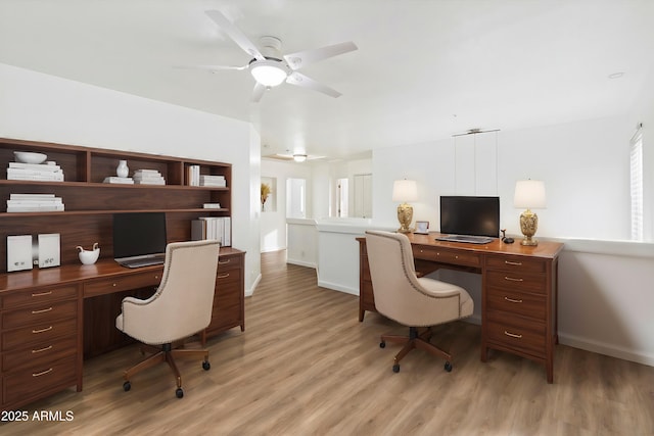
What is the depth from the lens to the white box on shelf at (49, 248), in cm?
250.6
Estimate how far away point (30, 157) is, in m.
2.377
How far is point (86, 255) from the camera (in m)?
2.648
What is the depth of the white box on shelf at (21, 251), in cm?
237.1
